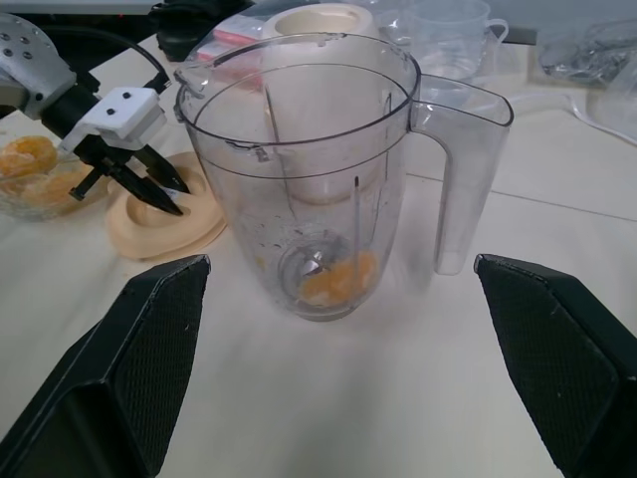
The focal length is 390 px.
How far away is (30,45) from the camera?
298 mm

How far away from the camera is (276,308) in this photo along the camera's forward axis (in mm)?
320

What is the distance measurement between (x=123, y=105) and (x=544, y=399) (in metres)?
0.332

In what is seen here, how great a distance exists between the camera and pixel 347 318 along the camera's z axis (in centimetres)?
30.5

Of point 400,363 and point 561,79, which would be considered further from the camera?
point 561,79

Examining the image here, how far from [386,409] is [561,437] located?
20.2 centimetres

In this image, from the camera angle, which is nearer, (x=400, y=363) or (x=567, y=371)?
(x=567, y=371)

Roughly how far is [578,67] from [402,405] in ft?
1.554

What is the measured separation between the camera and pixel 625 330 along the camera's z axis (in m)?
0.062

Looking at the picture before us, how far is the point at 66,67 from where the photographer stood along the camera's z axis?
318 mm

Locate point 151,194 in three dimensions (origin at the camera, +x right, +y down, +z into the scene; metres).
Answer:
(-0.156, -0.042, 0.377)

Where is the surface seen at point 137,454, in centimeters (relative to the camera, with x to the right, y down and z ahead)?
(-2.7, 3.4, 6.1)

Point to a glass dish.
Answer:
(36, 185)

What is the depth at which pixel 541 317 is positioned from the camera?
73mm

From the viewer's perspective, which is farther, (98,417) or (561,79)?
(561,79)

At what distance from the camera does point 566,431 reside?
0.219ft

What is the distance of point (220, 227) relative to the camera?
1.277 feet

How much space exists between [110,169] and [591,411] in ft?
1.228
